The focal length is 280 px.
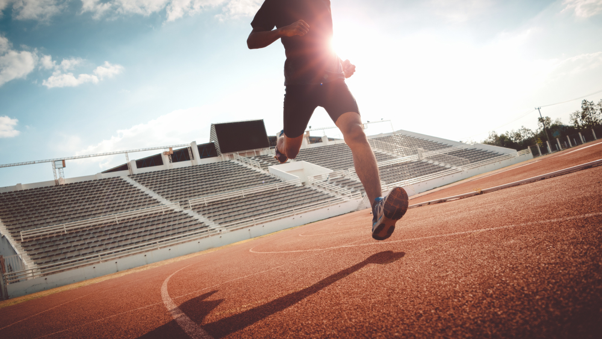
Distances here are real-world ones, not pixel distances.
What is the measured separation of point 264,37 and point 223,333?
2060 millimetres

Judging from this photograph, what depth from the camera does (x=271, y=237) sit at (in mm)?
11227

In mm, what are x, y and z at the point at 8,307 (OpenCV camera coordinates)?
(-7549, 3561, 7117)

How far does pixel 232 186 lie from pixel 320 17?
18.9 meters

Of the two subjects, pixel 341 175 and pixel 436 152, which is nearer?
pixel 341 175

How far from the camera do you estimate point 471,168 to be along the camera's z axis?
23578 mm

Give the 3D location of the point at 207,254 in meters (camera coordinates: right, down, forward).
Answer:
(-3.55, 3.21, 10.48)

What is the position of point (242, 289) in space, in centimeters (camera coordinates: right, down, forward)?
(-48, 99, 227)

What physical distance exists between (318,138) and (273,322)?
41229 millimetres

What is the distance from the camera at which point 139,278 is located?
6367mm

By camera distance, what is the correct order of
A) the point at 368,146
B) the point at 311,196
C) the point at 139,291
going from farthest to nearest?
the point at 311,196
the point at 139,291
the point at 368,146

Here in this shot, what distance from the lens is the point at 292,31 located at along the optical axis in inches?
81.0

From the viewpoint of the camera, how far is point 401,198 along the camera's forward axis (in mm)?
1739

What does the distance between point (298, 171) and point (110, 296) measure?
19865 mm

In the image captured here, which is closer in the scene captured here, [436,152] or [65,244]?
[65,244]

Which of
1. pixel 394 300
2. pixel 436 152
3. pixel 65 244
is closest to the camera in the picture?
pixel 394 300

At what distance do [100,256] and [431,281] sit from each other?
49.2 feet

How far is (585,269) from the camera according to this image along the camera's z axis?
90 cm

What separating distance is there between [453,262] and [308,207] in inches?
640

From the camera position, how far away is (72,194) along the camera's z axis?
59.4 ft

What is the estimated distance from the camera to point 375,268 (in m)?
1.80

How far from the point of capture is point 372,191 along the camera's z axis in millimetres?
2018

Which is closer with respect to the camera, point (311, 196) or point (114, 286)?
point (114, 286)
